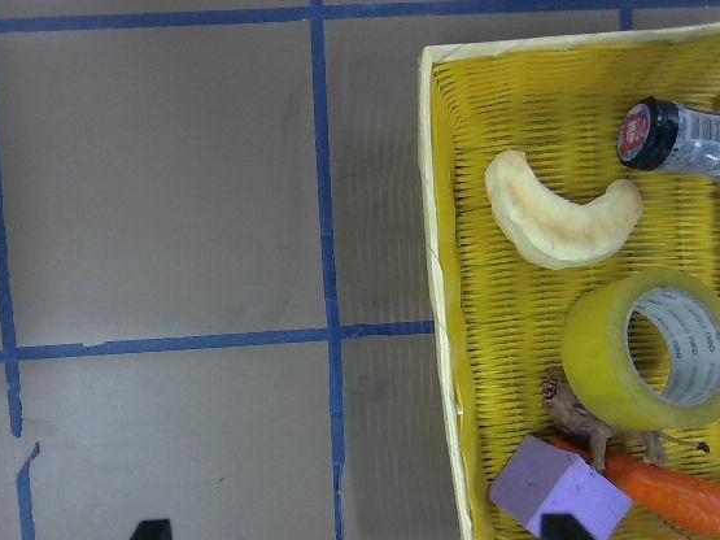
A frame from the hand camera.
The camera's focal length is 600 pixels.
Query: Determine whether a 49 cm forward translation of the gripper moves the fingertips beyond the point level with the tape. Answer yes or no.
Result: yes
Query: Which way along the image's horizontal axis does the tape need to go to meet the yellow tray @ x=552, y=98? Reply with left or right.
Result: left
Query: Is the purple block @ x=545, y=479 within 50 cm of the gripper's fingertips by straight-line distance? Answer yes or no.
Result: yes
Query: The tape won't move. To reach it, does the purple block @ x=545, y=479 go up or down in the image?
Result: up
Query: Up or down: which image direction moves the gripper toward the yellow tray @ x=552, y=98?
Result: up
